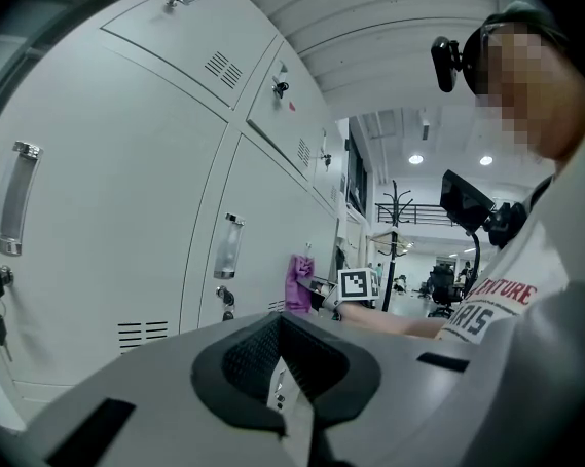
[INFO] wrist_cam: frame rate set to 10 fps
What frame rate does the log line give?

10 fps

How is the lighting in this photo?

The room is brightly lit, with glowing ceiling lights in the background.

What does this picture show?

A person with a blurred-out face and a head-mounted camera is reaching toward a purple cloth-like item by a row of pale metal lockers, seen from a gripper-mounted camera.

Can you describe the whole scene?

Pale lockers with handles, keys and vent slots fill the left side, and a purple item hangs near one of them. On the right, a person in a white printed shirt wears a head-mounted camera and reaches forward with a device carrying a black-and-white square marker. Behind them is a bright indoor space with a coat stand, a railing and ceiling lights.

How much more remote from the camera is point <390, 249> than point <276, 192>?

104.2 centimeters

